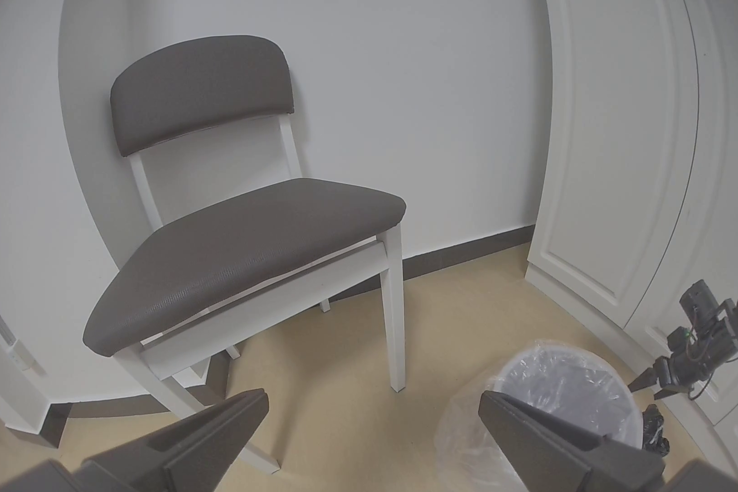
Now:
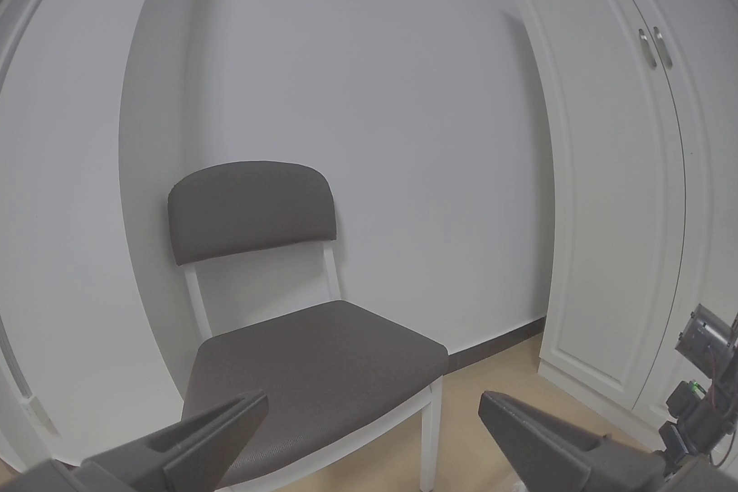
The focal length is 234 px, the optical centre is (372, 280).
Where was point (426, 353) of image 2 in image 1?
[382, 206]
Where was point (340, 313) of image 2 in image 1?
[299, 188]
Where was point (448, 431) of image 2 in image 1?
[424, 328]
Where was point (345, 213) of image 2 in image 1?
[306, 86]
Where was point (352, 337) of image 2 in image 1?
[299, 198]
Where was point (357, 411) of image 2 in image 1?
[275, 253]
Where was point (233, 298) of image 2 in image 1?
[189, 190]
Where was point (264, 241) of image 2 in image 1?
[211, 116]
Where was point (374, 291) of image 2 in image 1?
[343, 174]
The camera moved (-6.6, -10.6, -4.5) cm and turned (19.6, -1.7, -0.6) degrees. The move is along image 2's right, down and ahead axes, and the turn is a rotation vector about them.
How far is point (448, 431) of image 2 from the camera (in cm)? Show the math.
In image 1: (424, 328)
Lens distortion: too large to triangulate
Estimated depth ≈ 64.0 cm
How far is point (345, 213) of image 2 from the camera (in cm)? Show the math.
In image 1: (306, 86)
Lens distortion: too large to triangulate
Estimated depth ≈ 64.1 cm
